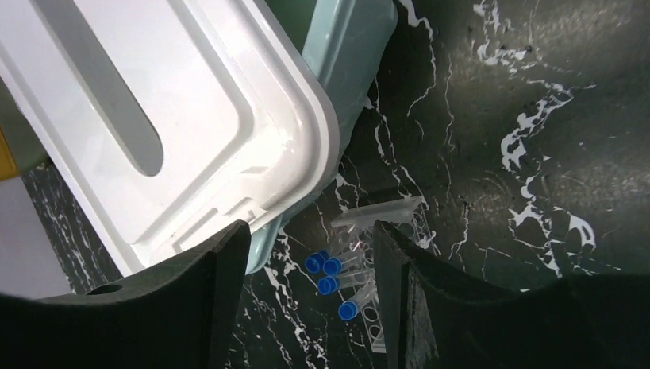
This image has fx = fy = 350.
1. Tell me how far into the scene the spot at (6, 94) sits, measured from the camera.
464 mm
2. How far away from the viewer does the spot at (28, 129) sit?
477 mm
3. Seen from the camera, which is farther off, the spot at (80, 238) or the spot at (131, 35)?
the spot at (80, 238)
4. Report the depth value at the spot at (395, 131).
294 mm
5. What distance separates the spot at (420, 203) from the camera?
297 mm
